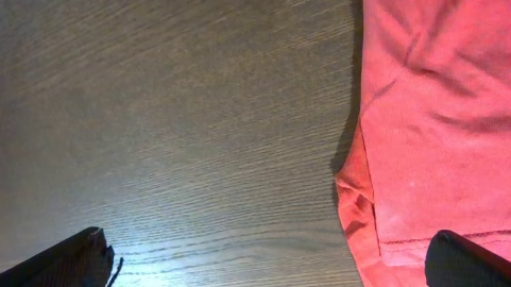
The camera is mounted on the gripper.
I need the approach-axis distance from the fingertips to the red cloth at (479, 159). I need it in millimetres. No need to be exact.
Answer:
94 mm
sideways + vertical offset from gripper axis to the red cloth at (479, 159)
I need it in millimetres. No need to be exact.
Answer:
right: 118 mm / down: 28 mm
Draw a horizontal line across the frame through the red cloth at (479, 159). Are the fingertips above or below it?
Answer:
below
